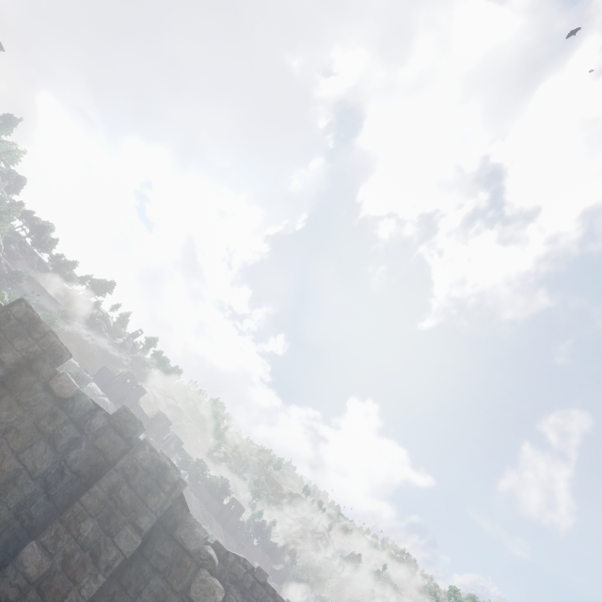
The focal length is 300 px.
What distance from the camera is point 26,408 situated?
240 inches

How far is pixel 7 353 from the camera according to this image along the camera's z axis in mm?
6141

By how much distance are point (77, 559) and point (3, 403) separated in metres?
3.34

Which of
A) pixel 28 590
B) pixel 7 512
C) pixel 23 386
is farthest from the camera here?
pixel 23 386

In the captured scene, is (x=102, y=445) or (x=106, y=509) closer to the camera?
(x=106, y=509)

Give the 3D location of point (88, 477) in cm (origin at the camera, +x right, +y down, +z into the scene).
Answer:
(-413, 344, 586)

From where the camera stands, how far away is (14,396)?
614 cm

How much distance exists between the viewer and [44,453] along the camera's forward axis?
5.83 meters

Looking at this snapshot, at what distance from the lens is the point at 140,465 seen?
19.4ft

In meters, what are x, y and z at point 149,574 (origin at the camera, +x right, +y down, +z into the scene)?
(-2.75, 4.95, 5.45)

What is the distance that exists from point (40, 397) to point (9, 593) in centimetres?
312

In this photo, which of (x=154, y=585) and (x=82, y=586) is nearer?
(x=82, y=586)

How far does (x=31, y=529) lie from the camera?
5.27m

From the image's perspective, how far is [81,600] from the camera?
4.78 m

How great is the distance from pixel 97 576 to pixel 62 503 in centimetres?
144

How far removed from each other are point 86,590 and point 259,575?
11.1 meters

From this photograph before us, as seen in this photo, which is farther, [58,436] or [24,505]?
[58,436]

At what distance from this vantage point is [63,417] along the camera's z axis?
20.4 feet

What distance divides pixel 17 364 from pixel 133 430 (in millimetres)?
2711

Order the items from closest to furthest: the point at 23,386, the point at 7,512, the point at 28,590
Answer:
the point at 28,590 < the point at 7,512 < the point at 23,386

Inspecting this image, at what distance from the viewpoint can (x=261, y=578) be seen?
13.0 meters

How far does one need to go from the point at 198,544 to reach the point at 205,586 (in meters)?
0.66

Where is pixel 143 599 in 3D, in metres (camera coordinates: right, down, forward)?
(-2.76, 5.23, 5.27)
